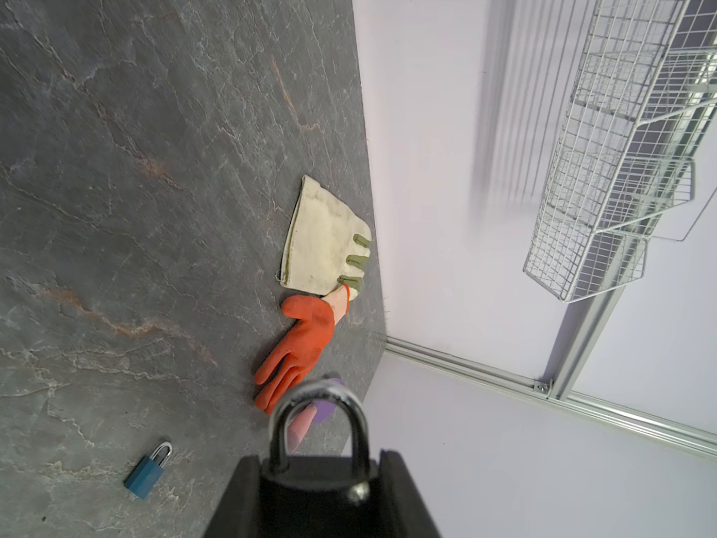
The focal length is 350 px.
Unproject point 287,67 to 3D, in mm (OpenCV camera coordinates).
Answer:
(-75, -195, 359)

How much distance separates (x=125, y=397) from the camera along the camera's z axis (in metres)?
0.24

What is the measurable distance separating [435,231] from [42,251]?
2.020 feet

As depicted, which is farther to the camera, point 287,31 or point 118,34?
point 287,31

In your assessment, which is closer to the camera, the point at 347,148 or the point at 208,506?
the point at 208,506

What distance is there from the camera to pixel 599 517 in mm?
706

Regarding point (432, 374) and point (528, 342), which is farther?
point (432, 374)

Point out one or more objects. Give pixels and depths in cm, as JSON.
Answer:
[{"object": "black padlock", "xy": [316, 514], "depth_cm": 7.9}]

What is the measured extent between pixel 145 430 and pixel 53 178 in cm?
19.5

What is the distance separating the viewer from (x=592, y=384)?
0.79 meters

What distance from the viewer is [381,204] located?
0.69 meters

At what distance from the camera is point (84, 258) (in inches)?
7.92

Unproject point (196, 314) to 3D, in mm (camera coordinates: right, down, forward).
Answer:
(-147, 39, 295)

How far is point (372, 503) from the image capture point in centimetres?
8.1

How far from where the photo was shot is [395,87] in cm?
54.4

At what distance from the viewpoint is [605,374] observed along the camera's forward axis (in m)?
0.76

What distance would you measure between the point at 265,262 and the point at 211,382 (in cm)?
13.1

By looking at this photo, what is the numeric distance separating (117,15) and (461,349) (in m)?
0.87
